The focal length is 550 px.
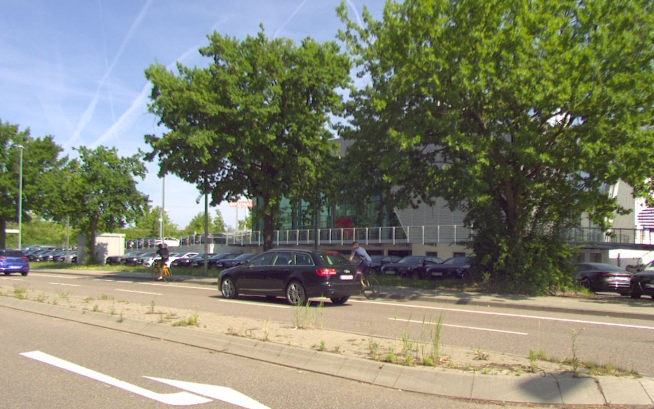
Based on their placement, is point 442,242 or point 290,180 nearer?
point 290,180

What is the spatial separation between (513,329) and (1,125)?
5931 cm

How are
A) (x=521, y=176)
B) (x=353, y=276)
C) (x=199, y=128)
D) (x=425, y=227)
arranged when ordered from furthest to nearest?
(x=425, y=227) → (x=199, y=128) → (x=521, y=176) → (x=353, y=276)

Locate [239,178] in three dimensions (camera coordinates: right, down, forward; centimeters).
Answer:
(-437, -127, 2785)

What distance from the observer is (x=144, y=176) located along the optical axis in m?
41.6

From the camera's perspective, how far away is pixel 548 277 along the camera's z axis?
1846cm

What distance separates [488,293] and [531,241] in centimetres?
341

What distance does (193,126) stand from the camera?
25898 mm

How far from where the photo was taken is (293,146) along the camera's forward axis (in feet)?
89.3

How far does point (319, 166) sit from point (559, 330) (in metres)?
16.9

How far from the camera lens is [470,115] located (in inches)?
737

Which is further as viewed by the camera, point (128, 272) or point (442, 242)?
point (442, 242)

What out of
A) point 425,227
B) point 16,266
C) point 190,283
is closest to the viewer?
point 190,283

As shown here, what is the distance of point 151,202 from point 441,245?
73.0 ft

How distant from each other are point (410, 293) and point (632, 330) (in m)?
8.95

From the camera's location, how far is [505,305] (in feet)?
49.1

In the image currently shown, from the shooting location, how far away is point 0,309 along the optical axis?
12.6 metres

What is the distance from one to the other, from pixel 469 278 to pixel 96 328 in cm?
1742

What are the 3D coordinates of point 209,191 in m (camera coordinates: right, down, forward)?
(-6.09, -0.63, 28.74)

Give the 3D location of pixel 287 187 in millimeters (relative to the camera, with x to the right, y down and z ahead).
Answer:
(-2021, -848, 28582)

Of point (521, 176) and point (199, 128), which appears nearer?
point (521, 176)

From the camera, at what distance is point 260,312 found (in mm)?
12204

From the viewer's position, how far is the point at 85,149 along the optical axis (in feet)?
136
